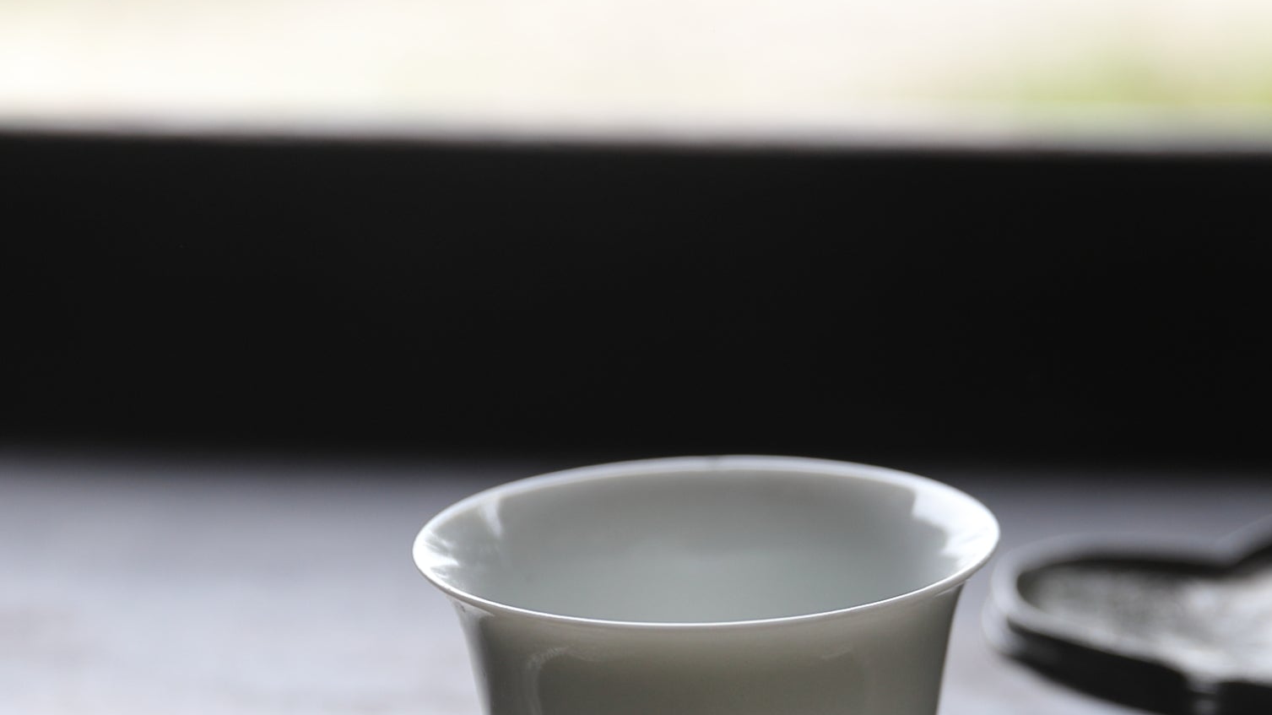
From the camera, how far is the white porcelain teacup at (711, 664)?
31 centimeters
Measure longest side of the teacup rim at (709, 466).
7 centimeters
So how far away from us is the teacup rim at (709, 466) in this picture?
35 centimeters
